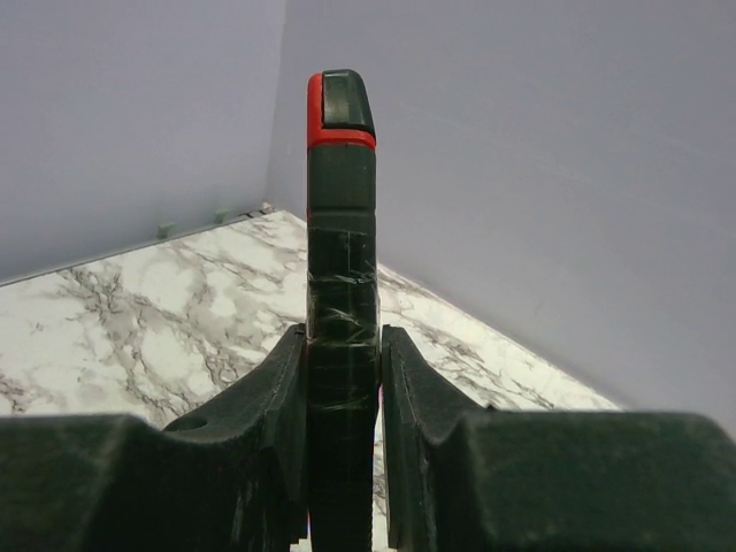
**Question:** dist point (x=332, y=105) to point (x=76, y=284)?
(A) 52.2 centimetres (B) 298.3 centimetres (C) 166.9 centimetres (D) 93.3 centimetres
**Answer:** (A) 52.2 centimetres

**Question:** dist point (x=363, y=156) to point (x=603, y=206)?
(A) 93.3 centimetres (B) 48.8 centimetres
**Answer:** (B) 48.8 centimetres

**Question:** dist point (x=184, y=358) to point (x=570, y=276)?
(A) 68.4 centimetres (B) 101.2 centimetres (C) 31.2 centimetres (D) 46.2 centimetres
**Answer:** (D) 46.2 centimetres

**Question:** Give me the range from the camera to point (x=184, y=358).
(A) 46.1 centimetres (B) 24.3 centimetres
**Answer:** (A) 46.1 centimetres

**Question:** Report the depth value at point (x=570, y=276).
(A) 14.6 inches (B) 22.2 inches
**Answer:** (B) 22.2 inches

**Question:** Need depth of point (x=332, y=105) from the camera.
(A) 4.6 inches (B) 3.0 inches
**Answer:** (A) 4.6 inches

